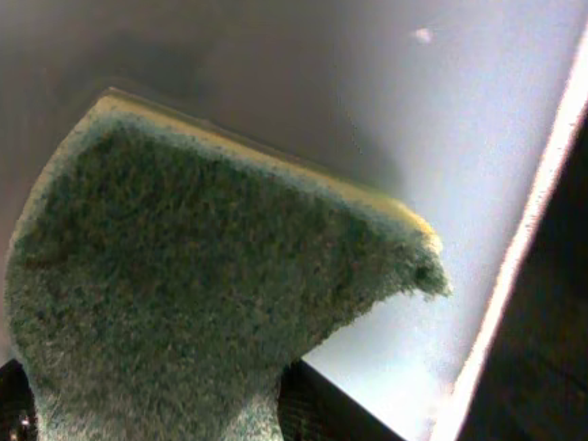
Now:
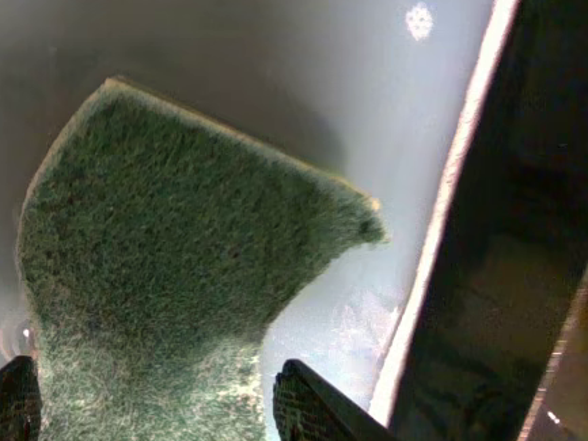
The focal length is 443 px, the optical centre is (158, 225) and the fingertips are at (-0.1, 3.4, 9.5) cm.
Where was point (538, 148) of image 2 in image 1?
out of view
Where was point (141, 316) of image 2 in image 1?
[157, 388]
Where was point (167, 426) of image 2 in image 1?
out of view
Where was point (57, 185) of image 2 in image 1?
[44, 237]
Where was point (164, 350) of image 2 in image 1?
[187, 425]
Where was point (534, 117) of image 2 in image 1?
out of view
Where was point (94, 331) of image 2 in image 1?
[101, 401]
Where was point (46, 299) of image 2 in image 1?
[43, 364]
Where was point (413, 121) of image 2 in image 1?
[491, 132]
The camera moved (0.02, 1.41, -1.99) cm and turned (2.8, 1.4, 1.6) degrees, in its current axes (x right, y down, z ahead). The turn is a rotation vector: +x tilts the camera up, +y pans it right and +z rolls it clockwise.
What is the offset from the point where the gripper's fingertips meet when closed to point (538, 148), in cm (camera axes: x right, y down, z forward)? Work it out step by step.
In image 1: out of view, so can't triangulate
Depth by eye ≈ 9.8 cm
Right of the camera = (x − centre x) × depth / focal length = (538 − 158) × 9.8 / 443 = 8.4 cm
Down from the camera = (y − centre y) × depth / focal length = (148 − 225) × 9.8 / 443 = -1.7 cm
Offset = (right, down, depth) − fingertips = (8.4, -1.7, 9.8) − (-0.1, 3.4, 9.5) = (8.5, -5.1, 0.3) cm
Between the fingers? no
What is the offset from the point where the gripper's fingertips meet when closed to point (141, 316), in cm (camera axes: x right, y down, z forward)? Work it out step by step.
In image 1: (157, 388)
Lens distortion: small
Corrected for the turn = (157, 388) rotated by (-2.8, -1.4, -1.6) degrees = (151, 413)
Disparity in y = 413 − 316 = 97 px
Pixels from centre = 413 − 225 = 188 px
Depth = (focal length × move down − pixels from centre × move ahead) / disparity = (443 × 1.41 − 188 × (-1.99)) / 97 = (624.63 − (-374.12)) / 97 = 998.75 / 97 = 10.3 cm
Right of the camera = (x − centre x) × depth / focal length = (141 − 158) × 10.3 / 443 = -0.4 cm
Down from the camera = (y − centre y) × depth / focal length = (316 − 225) × 10.3 / 443 = 2.1 cm
Offset = (right, down, depth) − fingertips = (-0.4, 2.1, 10.3) − (-0.1, 3.4, 9.5) = (-0.3, -1.3, 0.8) cm
Between the fingers? maybe
